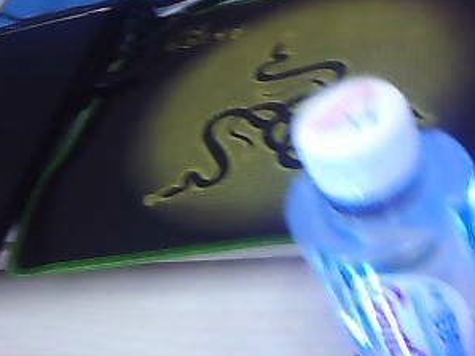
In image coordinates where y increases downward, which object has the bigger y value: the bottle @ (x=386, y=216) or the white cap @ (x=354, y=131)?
the bottle
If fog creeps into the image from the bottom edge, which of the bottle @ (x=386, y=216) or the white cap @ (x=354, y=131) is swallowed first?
the bottle
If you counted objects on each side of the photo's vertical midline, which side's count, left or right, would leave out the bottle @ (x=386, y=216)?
left
